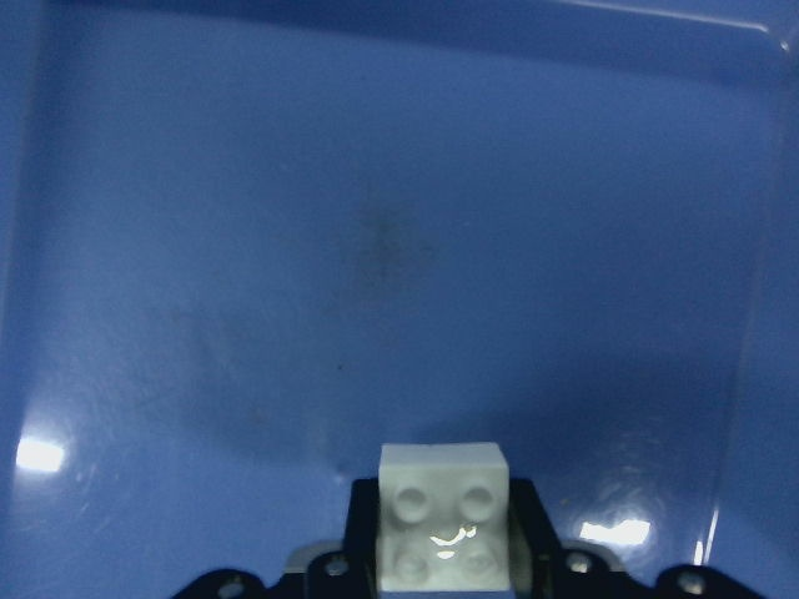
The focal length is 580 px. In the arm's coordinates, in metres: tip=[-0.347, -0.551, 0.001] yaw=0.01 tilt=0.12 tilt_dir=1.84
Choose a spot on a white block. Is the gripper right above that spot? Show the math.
White block: at (442, 539)
Spot straight below the gripper: (447, 509)
Gap right in the image ≈ -0.001 m
Gap up in the image ≈ -0.002 m
Image right, in the arm's axes = (cos(yaw), sin(yaw)) = (cos(0.01), sin(0.01)) = (1.000, 0.010)
Image up, in the arm's axes = (-sin(yaw), cos(yaw)) = (-0.010, 1.000)
Move = gap right * image right + gap up * image up = -0.001 * (1.000, 0.010) + (-0.002) * (-0.010, 1.000) = (-0.001, -0.002) m
Goal = tip + move = (-0.347, -0.551) + (-0.001, -0.002) = (-0.348, -0.553) m
Length of the move = sqrt((-0.001)^2 + (-0.002)^2) = 0.002 m
Lined up (within 0.02 m)? 0.002 < 0.02, so yes
